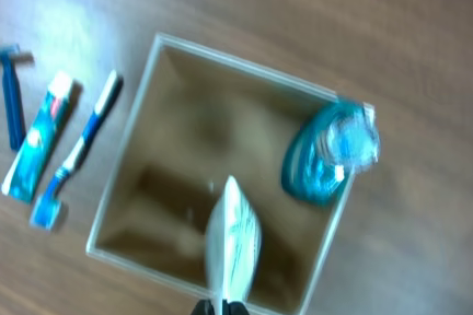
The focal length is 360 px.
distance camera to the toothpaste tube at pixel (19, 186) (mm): 387
